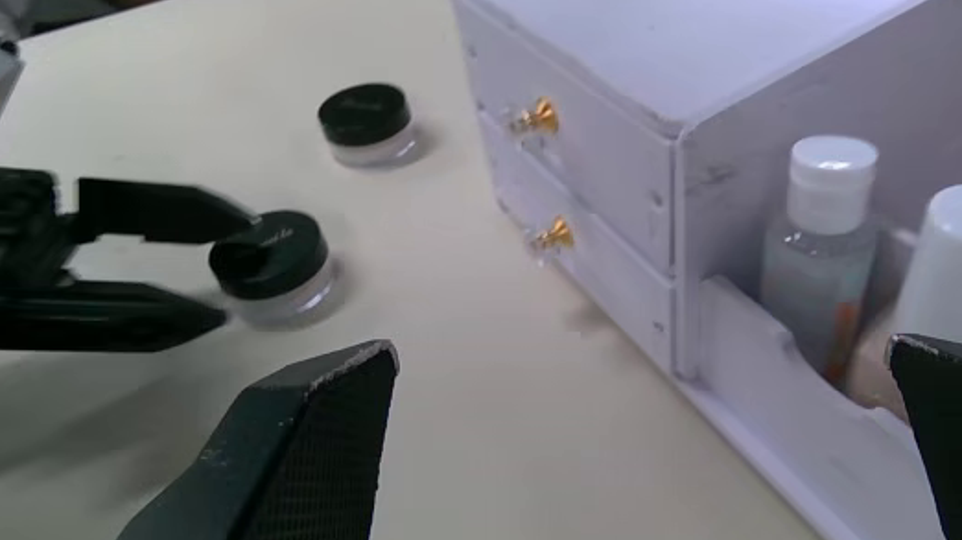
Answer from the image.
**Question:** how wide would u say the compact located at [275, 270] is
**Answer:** Somewhere near 4.7 centimeters.

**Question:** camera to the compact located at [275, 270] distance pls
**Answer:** The camera is 31.8 centimeters from the compact located at [275, 270].

